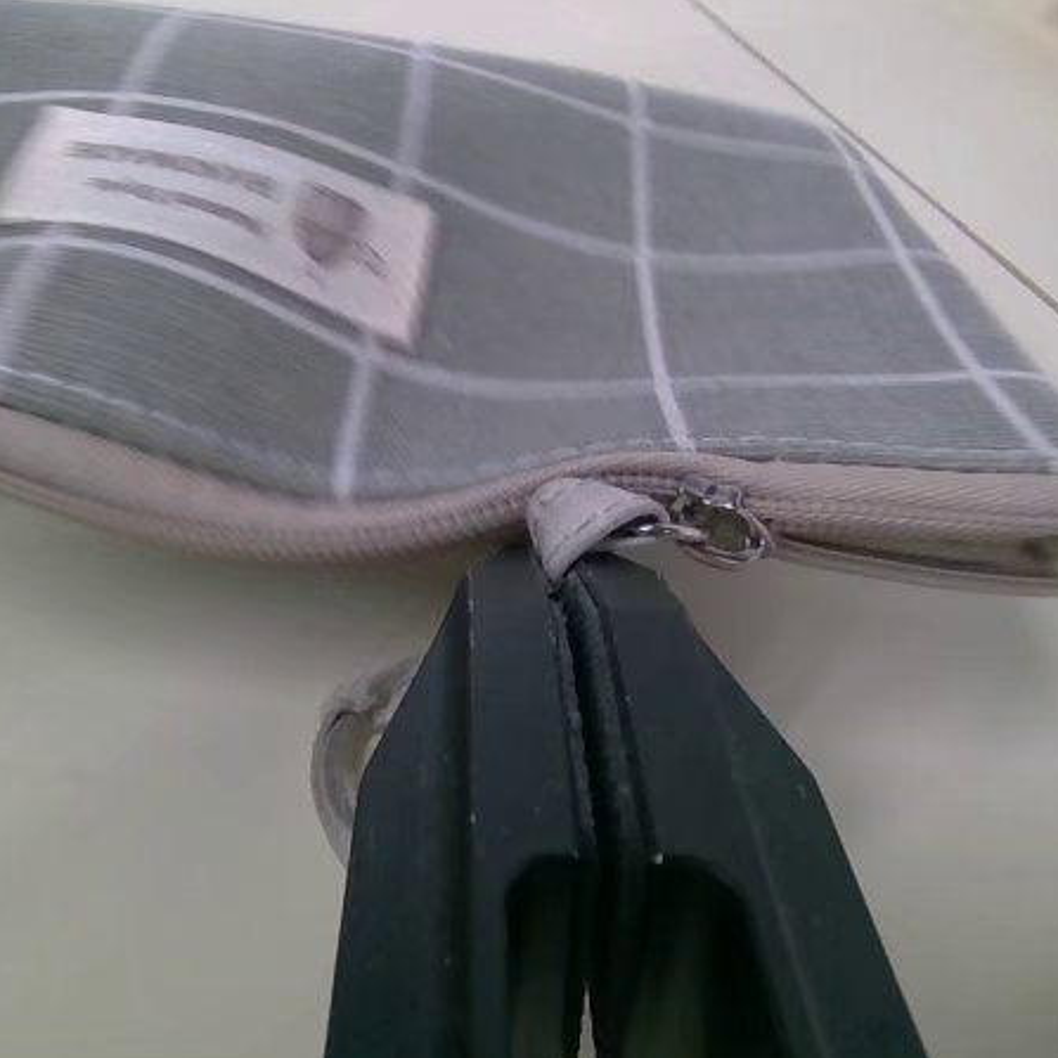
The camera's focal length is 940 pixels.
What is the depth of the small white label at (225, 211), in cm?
12.3
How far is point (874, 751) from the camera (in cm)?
12.1
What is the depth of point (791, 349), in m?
0.125
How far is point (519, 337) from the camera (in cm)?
12.1
